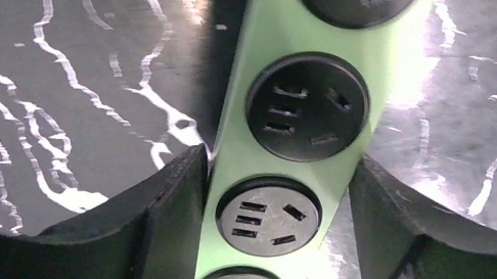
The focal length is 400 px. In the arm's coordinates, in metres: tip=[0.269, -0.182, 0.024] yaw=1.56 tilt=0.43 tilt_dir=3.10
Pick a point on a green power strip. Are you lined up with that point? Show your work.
Green power strip: at (265, 29)
Going straight down, the gripper lands at: (281, 155)
Offset right in the image ≈ -0.006 m
Offset up in the image ≈ 0.053 m
Image right, in the arm's axes = (cos(yaw), sin(yaw)) = (cos(1.56), sin(1.56)) = (0.011, 1.000)
Image up, in the arm's axes = (-sin(yaw), cos(yaw)) = (-1.000, 0.011)
Move = offset right * image right + offset up * image up = -0.006 * (0.011, 1.000) + 0.053 * (-1.000, 0.011) = (-0.053, -0.005) m
Target = tip + move = (0.269, -0.182) + (-0.053, -0.005) = (0.216, -0.187) m
Distance to move = sqrt((-0.053)^2 + (-0.005)^2) = 0.053 m
Lined up (within 0.02 m)? 0.053 >= 0.02, so no
